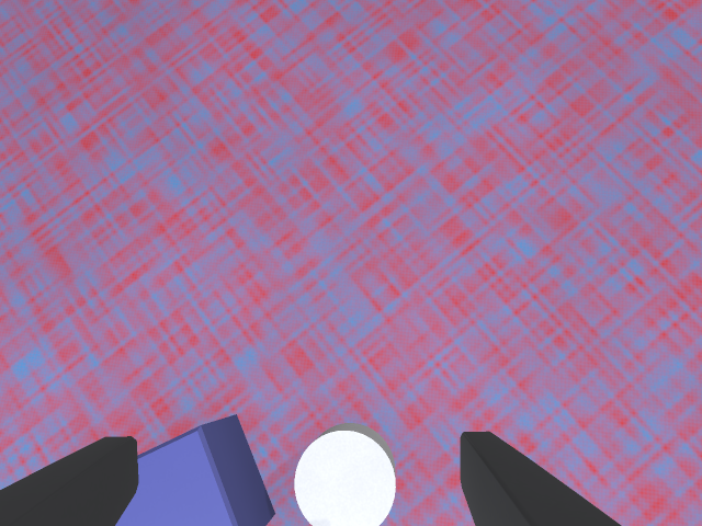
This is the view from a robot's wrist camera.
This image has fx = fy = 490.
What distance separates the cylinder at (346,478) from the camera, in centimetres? Depth: 14.7 cm.
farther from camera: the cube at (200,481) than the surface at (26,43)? nope
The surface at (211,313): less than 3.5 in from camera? nope
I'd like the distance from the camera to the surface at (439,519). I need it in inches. Close to 6.4 in.
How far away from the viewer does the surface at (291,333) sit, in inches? Estimated at 7.0 in.
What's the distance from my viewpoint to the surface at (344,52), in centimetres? About 20.0 cm.
